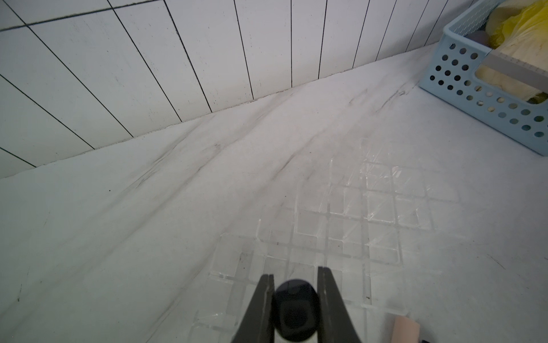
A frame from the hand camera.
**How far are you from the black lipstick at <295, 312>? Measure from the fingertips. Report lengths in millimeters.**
23

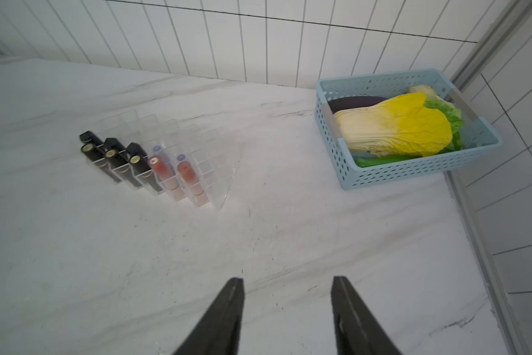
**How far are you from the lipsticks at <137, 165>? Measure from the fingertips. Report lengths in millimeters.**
316

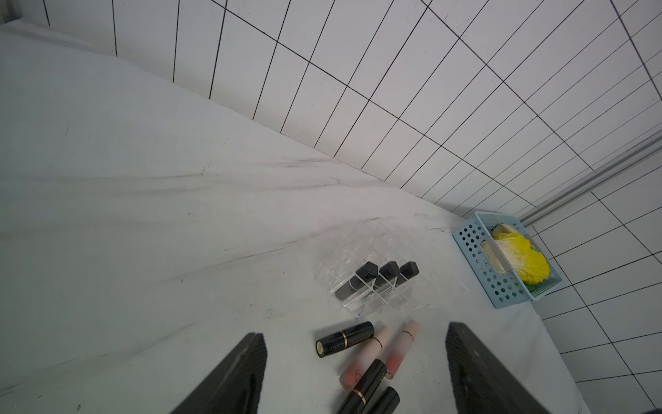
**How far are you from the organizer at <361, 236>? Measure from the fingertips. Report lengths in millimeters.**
324

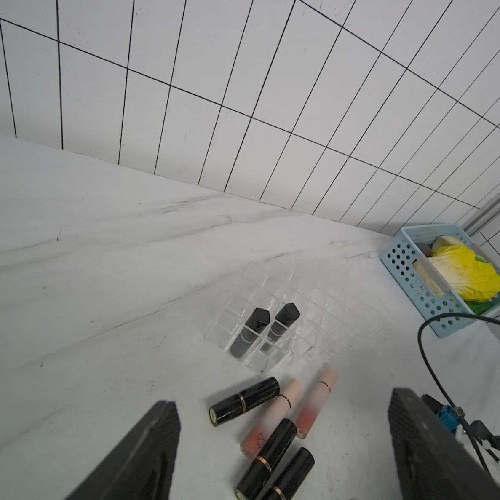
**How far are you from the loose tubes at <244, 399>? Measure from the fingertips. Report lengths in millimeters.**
221

